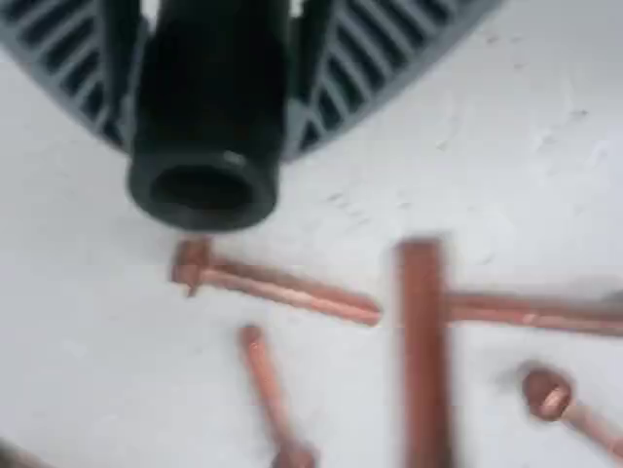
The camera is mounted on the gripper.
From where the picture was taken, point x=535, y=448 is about 190 millimeters away.
